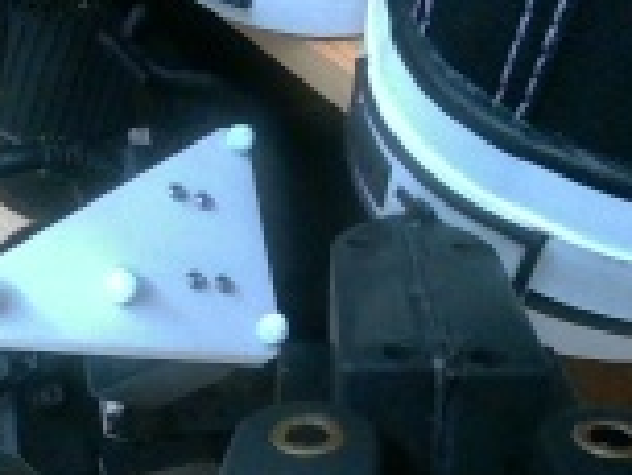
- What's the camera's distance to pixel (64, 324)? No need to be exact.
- 6 inches
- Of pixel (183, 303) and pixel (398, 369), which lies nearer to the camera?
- pixel (398, 369)
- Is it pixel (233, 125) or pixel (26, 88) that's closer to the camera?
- pixel (233, 125)
